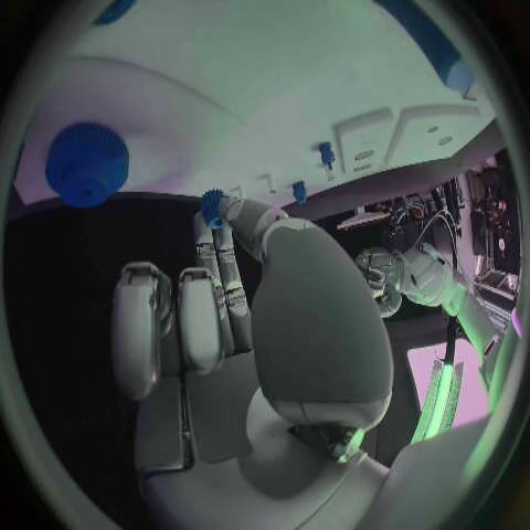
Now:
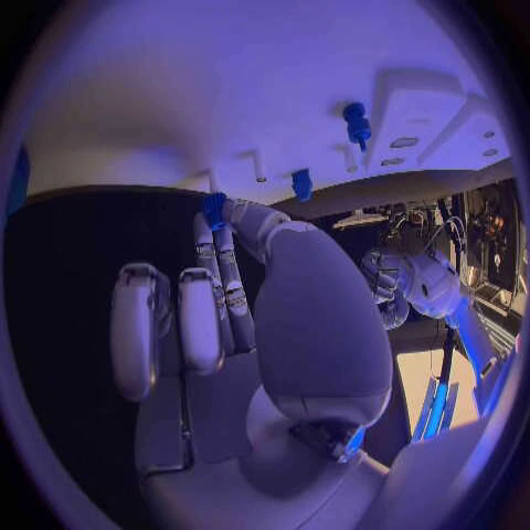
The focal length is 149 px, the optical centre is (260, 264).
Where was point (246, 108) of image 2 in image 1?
[264, 155]
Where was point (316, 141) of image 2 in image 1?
[305, 164]
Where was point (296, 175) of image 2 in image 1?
[295, 185]
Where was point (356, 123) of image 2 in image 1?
[326, 153]
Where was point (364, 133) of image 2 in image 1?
[331, 159]
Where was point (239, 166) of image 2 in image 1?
[257, 183]
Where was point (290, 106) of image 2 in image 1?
[287, 151]
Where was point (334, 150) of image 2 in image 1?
[318, 167]
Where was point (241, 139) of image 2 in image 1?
[260, 169]
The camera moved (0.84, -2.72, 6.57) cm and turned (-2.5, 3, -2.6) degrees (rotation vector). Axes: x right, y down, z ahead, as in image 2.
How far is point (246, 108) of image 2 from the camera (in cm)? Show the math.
Match in image 1: (264, 155)
Lens distortion: too large to triangulate
Estimated depth ≈ 5.8 cm
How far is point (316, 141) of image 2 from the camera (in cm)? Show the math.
Match in image 1: (305, 164)
Lens distortion: too large to triangulate
Estimated depth ≈ 9.3 cm
